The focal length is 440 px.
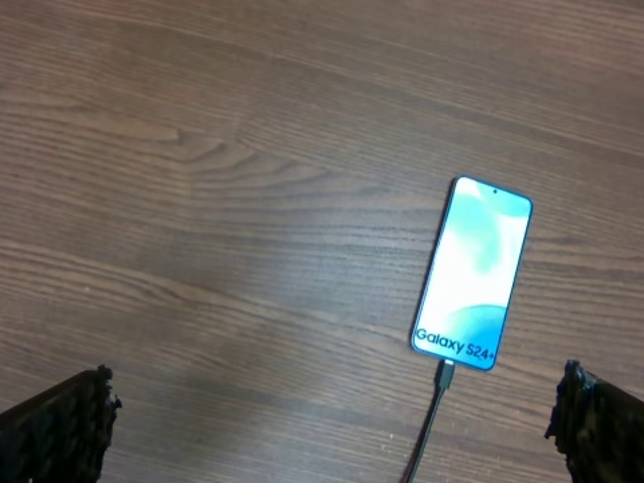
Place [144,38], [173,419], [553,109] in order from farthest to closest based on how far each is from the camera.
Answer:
[553,109], [144,38], [173,419]

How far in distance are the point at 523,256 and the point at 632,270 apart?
108 millimetres

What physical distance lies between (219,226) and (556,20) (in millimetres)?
382

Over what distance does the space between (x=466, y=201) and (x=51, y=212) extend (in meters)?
0.346

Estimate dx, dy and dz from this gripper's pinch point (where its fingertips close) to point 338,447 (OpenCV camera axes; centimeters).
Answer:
(1.5, 13.3, 25.7)

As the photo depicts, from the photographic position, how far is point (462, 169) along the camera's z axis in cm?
39.5

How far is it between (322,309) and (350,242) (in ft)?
0.202

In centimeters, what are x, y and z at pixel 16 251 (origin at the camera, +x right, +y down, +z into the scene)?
(-24.2, 0.8, 34.2)

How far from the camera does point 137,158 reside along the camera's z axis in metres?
0.362

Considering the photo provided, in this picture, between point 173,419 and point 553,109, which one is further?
point 553,109

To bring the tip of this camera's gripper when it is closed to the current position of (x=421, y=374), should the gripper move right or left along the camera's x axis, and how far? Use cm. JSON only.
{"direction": "right", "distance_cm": 8.6}

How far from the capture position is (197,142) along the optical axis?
14.56 inches

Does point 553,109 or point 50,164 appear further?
point 553,109

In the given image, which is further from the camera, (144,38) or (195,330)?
(144,38)

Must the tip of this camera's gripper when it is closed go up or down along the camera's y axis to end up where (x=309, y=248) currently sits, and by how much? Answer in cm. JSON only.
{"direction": "up", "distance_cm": 2.8}

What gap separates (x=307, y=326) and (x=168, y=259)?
12.7 cm

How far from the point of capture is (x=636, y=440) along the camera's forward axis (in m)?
0.070

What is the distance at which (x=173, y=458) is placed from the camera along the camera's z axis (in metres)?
0.337

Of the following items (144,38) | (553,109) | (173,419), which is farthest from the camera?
(553,109)

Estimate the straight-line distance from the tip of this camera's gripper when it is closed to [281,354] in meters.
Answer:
0.269

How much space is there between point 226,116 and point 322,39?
0.114 meters

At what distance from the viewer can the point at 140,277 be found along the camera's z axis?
0.351m

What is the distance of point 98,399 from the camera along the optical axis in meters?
0.086

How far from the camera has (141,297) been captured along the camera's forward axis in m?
0.349

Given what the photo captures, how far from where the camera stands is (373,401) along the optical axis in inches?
14.18

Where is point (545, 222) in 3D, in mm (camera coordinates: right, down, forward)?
(204, -18, 398)

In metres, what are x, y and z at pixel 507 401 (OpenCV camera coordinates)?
(0.160, 0.138, 0.373)
